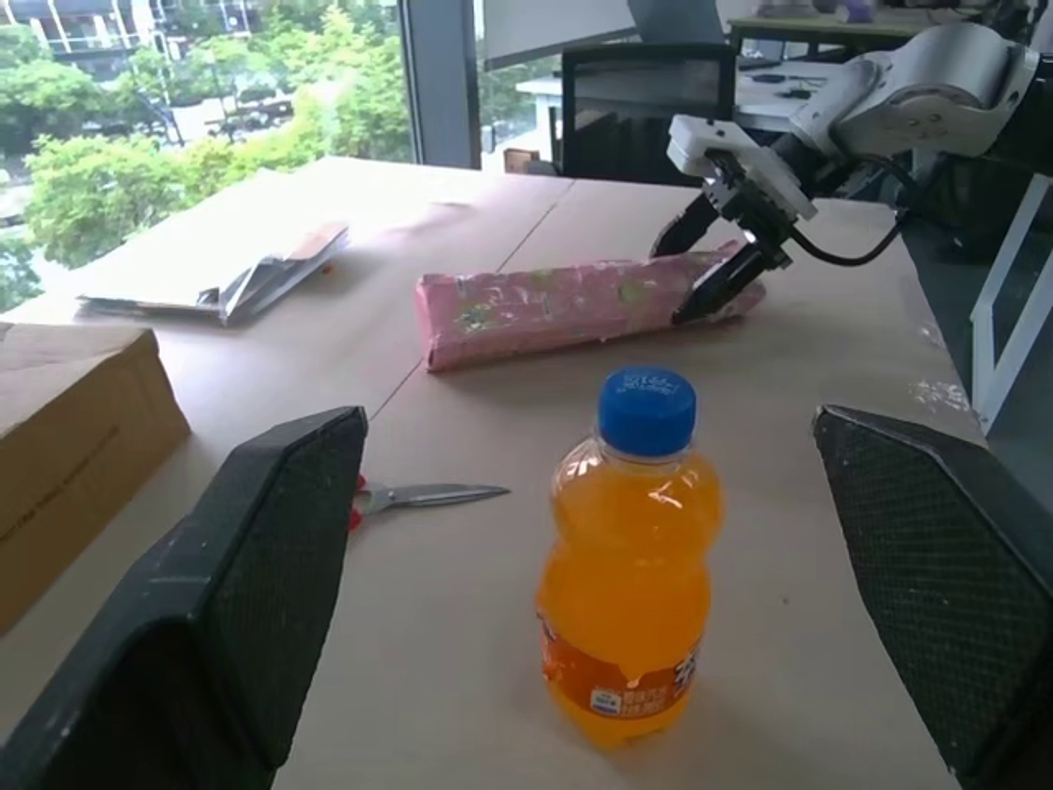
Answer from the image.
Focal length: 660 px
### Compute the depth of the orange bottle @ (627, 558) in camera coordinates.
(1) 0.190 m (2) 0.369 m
1

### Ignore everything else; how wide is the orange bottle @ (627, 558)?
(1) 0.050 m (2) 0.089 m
1

